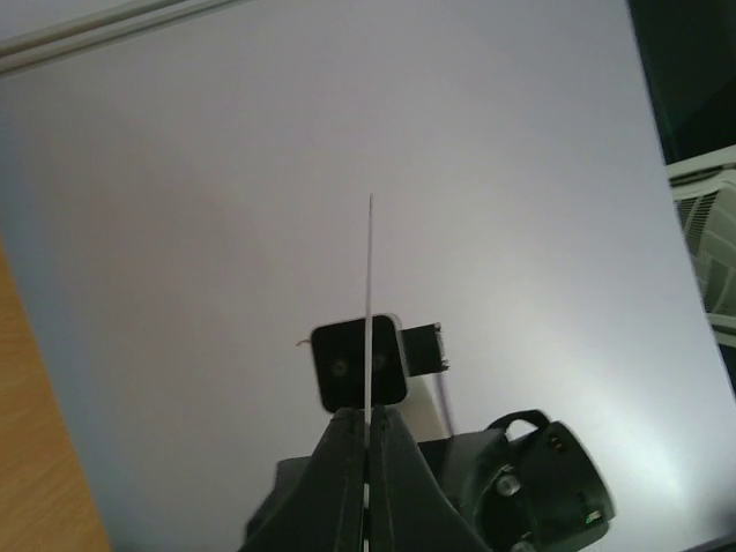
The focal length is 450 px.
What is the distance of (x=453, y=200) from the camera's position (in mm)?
658

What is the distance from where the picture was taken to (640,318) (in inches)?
27.21

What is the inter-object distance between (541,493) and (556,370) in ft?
1.58

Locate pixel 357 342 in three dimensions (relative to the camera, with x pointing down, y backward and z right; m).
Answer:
(0.031, -0.210, -0.005)

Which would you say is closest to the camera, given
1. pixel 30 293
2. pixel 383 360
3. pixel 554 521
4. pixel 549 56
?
pixel 383 360

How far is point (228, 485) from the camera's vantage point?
64.7 centimetres

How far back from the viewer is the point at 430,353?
8.46 inches

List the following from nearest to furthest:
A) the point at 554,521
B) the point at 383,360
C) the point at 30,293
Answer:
1. the point at 383,360
2. the point at 554,521
3. the point at 30,293

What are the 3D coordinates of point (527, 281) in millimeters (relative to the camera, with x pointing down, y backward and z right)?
(8, -673, 237)

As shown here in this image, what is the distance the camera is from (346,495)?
0.204 feet

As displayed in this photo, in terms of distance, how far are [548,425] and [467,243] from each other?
41.6 centimetres

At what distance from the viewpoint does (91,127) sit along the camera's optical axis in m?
0.62

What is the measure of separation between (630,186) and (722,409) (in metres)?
0.38

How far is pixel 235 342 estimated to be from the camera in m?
0.64

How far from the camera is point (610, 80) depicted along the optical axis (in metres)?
0.67

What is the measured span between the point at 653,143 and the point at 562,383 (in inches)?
15.35

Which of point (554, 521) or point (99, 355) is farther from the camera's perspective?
point (99, 355)

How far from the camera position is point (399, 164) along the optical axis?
0.65 meters

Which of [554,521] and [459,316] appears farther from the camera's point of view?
[459,316]

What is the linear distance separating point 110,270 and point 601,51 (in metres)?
0.78

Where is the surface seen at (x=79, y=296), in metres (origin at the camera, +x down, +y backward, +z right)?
(0.028, -0.618, -0.400)

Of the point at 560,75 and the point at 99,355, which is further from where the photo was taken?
the point at 560,75

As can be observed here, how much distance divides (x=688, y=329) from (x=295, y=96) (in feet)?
2.26
